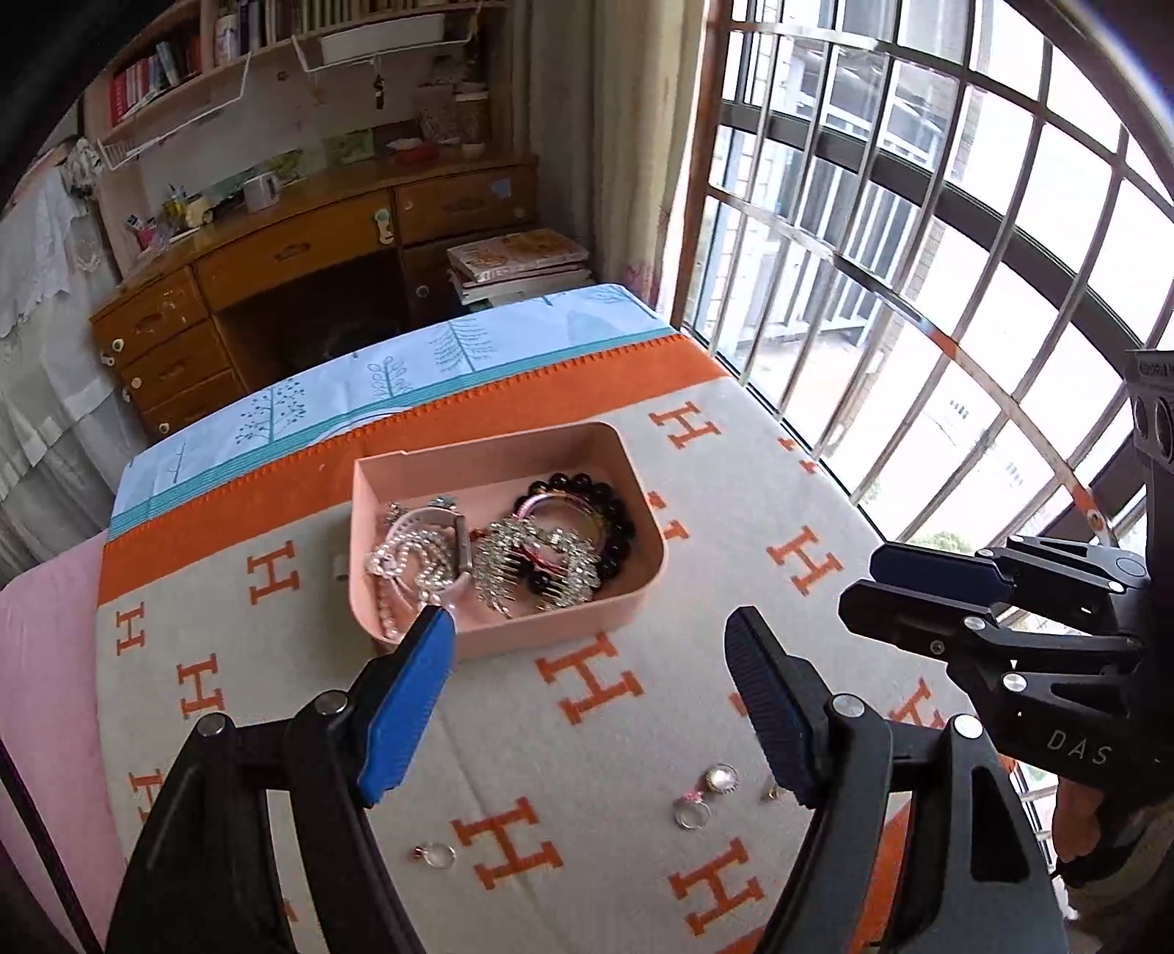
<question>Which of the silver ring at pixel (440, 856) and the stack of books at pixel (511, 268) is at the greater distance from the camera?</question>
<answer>The stack of books</answer>
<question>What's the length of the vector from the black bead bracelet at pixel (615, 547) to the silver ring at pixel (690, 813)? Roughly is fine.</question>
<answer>About 0.17 meters</answer>
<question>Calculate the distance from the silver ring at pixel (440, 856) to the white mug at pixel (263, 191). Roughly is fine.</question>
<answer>About 1.23 meters</answer>
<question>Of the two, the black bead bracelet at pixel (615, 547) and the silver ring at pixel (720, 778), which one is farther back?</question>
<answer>The black bead bracelet</answer>
